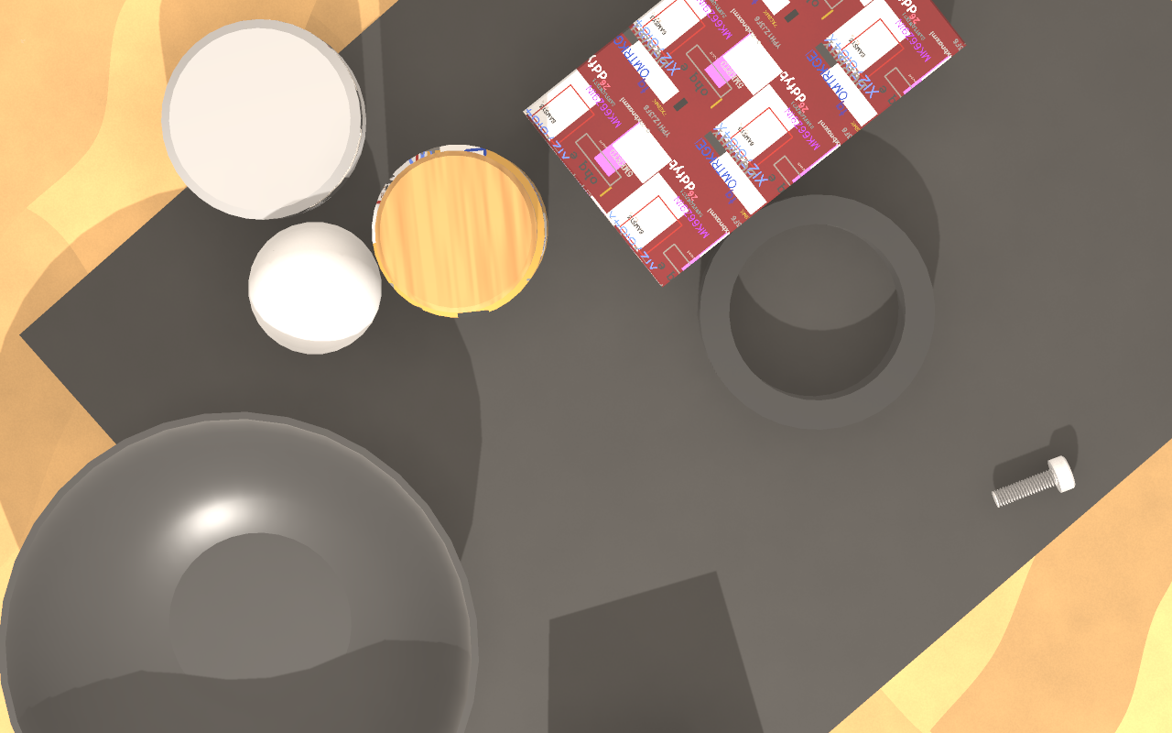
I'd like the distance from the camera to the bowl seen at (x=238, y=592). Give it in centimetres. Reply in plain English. 110.6 centimeters.
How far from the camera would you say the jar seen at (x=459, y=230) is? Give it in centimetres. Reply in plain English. It's 97.6 centimeters away.
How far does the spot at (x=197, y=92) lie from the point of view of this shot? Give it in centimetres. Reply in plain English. Its depth is about 106.1 centimeters.
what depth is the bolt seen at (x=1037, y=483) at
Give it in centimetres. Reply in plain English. That's 109.7 centimeters.
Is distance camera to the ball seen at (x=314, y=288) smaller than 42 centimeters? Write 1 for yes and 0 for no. 0
